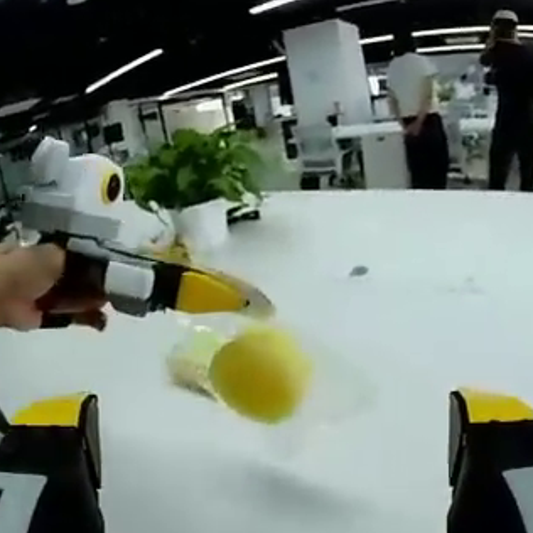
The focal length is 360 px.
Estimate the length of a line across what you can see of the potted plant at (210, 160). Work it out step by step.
Real size ≈ 27.5 cm
Edge pixels: (168, 211), (236, 131)
Apparent size = √((236 − 168)² + (211 − 131)²) = 105 px
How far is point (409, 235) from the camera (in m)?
0.788
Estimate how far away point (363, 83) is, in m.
5.317
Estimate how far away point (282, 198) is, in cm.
134.3
